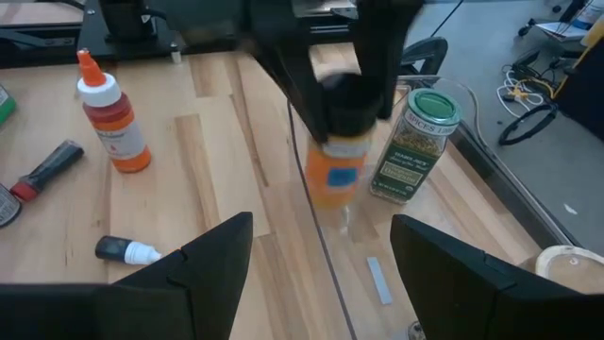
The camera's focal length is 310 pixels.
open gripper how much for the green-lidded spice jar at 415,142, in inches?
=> 1.7 in
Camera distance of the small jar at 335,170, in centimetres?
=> 21.2 cm
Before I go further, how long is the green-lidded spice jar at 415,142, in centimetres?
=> 11.2 cm
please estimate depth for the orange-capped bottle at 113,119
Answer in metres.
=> 0.253 m
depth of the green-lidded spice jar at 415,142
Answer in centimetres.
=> 24.9 cm
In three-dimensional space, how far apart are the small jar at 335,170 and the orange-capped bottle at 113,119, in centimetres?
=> 18.9 cm
